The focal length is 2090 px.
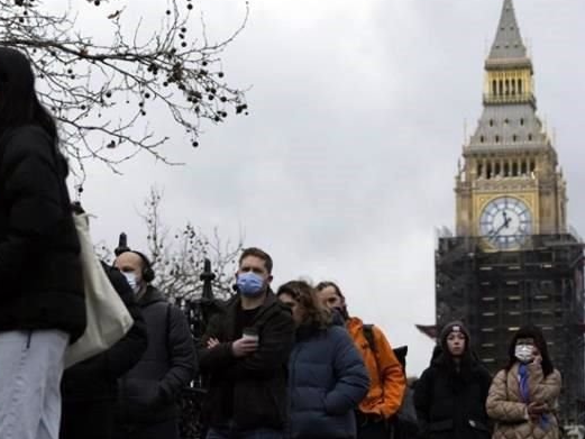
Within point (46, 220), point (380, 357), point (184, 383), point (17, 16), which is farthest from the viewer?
point (17, 16)

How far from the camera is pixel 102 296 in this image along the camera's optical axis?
313 inches

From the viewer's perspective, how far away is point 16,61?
7845mm

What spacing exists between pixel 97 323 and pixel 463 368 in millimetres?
7148

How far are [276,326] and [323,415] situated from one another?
2.83 ft

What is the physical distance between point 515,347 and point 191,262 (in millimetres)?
39486

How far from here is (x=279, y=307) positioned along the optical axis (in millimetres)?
11963

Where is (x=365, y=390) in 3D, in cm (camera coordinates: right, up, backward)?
(44, -102, -1246)

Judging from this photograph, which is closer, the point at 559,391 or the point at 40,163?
the point at 40,163

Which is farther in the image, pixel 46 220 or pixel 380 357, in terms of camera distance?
pixel 380 357

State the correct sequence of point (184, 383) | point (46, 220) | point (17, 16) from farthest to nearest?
point (17, 16) → point (184, 383) → point (46, 220)

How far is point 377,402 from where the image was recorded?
14.3m

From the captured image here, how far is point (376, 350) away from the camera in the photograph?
14367mm

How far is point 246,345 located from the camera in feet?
38.5

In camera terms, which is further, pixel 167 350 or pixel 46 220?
pixel 167 350

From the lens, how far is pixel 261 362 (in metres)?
11.8

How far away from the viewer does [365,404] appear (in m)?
14.3

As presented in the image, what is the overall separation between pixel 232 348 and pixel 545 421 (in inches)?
142

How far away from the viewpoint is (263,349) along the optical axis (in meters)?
11.8

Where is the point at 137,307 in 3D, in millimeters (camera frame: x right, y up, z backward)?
(-792, -448, -10646)

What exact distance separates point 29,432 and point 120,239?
6602 mm

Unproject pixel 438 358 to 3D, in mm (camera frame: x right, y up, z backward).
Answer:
(1042, -994, -14906)

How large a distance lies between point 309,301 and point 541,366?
2706 millimetres
